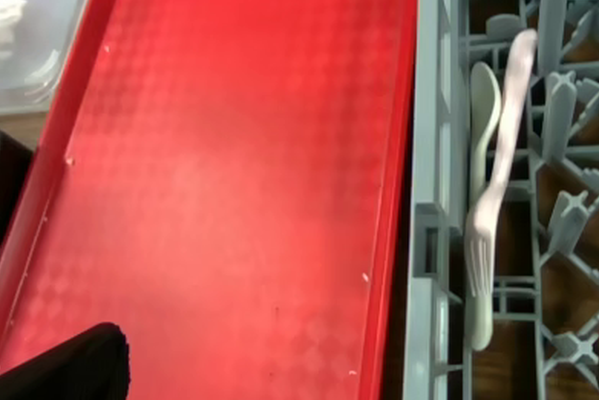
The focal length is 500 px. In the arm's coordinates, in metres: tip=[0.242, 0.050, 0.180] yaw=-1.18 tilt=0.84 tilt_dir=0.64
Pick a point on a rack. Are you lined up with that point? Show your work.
Rack: pixel (429, 201)
Spot straight below the gripper: (431, 355)
Error right in the image ≈ 0.002 m
Error up in the image ≈ 0.058 m
Image right, in the arm's axes = (cos(yaw), sin(yaw)) = (cos(-1.18), sin(-1.18)) = (0.381, -0.925)
Image up, in the arm's axes = (-sin(yaw), cos(yaw)) = (0.925, 0.381)
Move = error right · image right + error up · image up = 0.002 · (0.381, -0.925) + 0.058 · (0.925, 0.381) = (0.054, 0.020) m
New position = tip + move = (0.242, 0.050) + (0.054, 0.020) = (0.296, 0.070) m
Distance to move = √(0.054² + 0.020²) = 0.058 m
Lined up (within 0.02 m)? 0.058 ≥ 0.02, so no
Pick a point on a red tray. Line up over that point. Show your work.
Red tray: pixel (232, 154)
Spot straight below the gripper: (431, 355)
Error right in the image ≈ -0.151 m
Error up in the image ≈ 0.136 m
Image right, in the arm's axes = (cos(yaw), sin(yaw)) = (cos(-1.18), sin(-1.18)) = (0.381, -0.925)
Image up, in the arm's axes = (-sin(yaw), cos(yaw)) = (0.925, 0.381)
Move = error right · image right + error up · image up = -0.151 · (0.381, -0.925) + 0.136 · (0.925, 0.381) = (0.068, 0.191) m
New position = tip + move = (0.242, 0.050) + (0.068, 0.191) = (0.310, 0.241) m
Distance to move = √(0.068² + 0.191²) = 0.203 m
Already lined up (within 0.02 m)? 0.203 ≥ 0.02, so no
